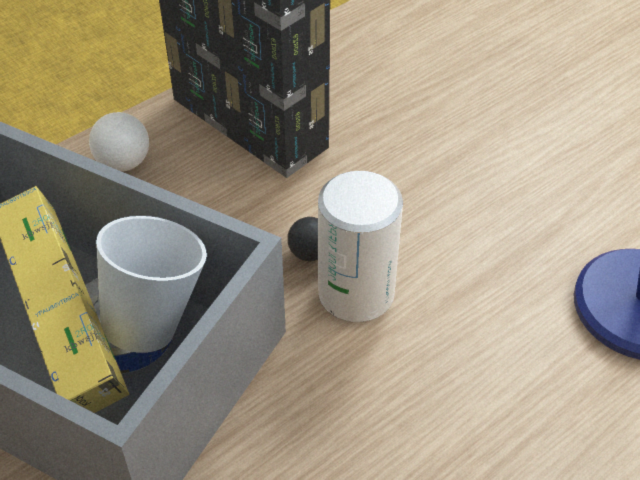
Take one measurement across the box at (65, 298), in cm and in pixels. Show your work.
Actual size ≈ 4.7 cm
Opposite edges: (28, 314), (86, 290)
Size in the image = √((86 - 28)² + (314 - 290)²) = 63 px
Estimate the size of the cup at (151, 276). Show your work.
Actual size ≈ 10.3 cm
Opposite edges: (151, 217), (151, 351)
Size in the image = 351 - 217 = 134 px
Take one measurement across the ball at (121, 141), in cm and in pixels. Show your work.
Actual size ≈ 5.3 cm
Opposite edges: (92, 129), (146, 151)
Size in the image = √((146 - 92)² + (151 - 129)²) = 58 px
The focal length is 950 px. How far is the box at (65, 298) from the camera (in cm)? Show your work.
Distance from the camera = focal length · actual size / size in the image = 950 · 4.7 / 63 = 70.9 cm
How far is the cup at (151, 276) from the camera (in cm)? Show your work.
Distance from the camera = focal length · actual size / size in the image = 950 · 10.3 / 134 = 73.0 cm
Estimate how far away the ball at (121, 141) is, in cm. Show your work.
Distance from the camera = focal length · actual size / size in the image = 950 · 5.3 / 58 = 86.8 cm
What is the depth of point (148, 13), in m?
2.20
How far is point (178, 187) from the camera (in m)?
0.92
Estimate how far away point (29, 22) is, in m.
2.18
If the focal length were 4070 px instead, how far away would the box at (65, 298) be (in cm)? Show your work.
Distance from the camera = focal length · actual size / size in the image = 4070 · 4.7 / 63 = 303.6 cm
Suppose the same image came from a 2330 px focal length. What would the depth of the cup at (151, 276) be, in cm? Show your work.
Distance from the camera = focal length · actual size / size in the image = 2330 · 10.3 / 134 = 179.1 cm
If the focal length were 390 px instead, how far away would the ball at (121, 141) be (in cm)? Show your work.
Distance from the camera = focal length · actual size / size in the image = 390 · 5.3 / 58 = 35.6 cm
